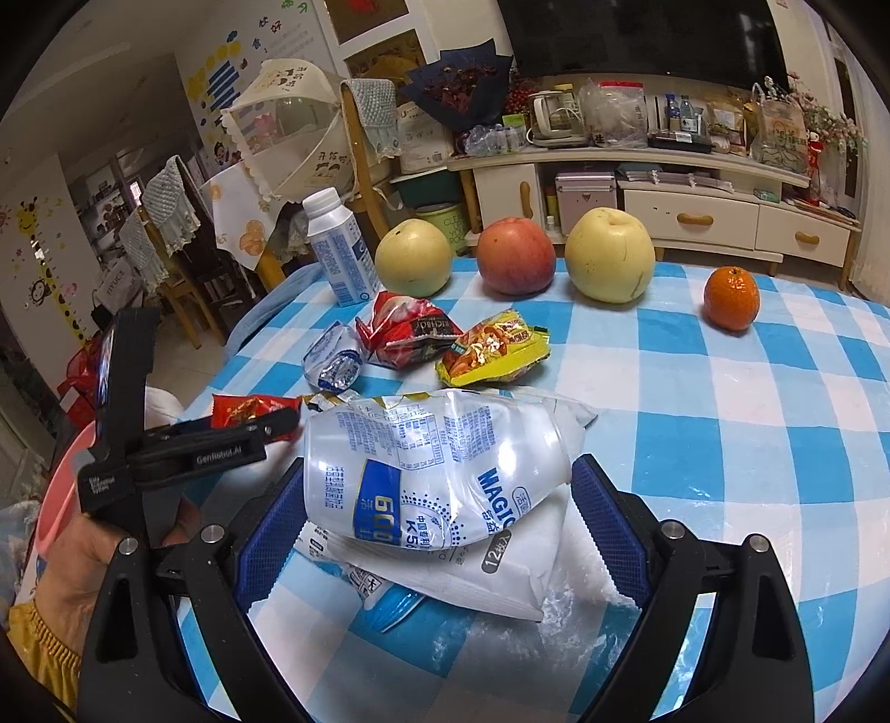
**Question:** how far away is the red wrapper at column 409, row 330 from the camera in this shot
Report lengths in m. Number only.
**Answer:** 0.250

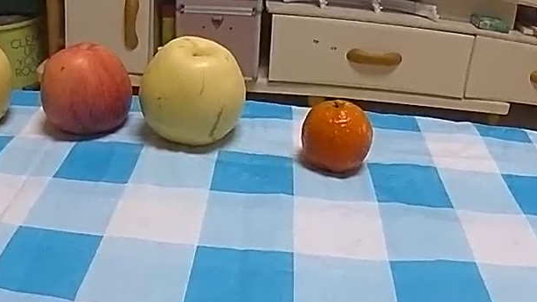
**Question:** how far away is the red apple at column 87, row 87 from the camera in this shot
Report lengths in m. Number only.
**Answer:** 0.395

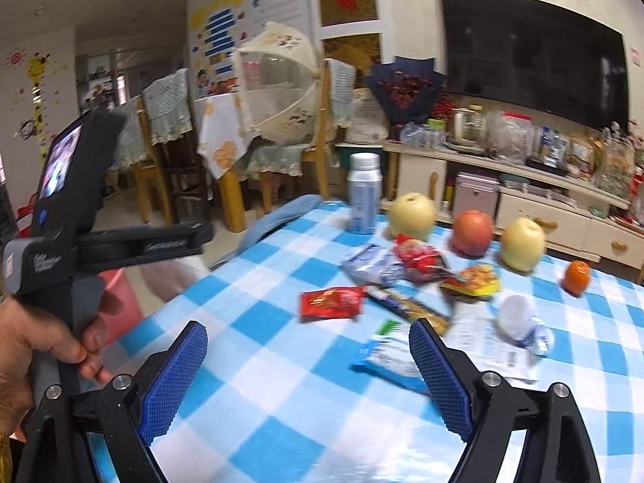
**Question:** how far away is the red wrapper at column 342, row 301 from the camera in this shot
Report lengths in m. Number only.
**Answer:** 0.298

